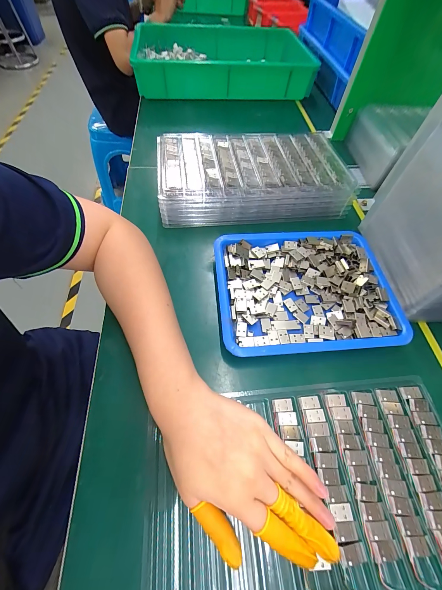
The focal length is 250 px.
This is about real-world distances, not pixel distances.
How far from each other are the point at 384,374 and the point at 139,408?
0.268 metres

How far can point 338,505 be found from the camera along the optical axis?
0.214 m

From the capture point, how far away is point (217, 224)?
39.5 centimetres

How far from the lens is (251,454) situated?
0.635ft

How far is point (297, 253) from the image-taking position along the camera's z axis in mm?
341

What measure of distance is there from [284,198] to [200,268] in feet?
0.530

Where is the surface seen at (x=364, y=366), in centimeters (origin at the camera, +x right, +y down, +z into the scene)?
(16.2, 8.1, 28.4)

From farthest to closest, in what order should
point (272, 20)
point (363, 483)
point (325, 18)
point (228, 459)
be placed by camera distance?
point (272, 20)
point (325, 18)
point (363, 483)
point (228, 459)

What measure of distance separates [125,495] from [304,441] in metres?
0.168

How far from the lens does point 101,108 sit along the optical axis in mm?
1261

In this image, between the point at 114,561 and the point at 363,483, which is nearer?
the point at 114,561

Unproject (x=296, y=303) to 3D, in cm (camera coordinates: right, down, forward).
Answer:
(9.4, 1.0, 31.6)

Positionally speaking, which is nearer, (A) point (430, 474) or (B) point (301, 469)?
(B) point (301, 469)

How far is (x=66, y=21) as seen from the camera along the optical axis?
1.005m

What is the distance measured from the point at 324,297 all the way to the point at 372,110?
409 mm

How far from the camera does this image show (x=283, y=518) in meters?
0.190

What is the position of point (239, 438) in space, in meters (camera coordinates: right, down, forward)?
(0.015, 0.114, 0.199)

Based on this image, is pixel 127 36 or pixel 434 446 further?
pixel 127 36

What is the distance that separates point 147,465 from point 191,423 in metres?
0.072

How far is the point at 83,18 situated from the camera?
0.909 m

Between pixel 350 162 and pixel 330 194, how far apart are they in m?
0.183

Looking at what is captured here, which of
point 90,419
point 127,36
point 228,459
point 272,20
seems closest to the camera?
point 228,459

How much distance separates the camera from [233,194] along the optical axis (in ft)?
1.189
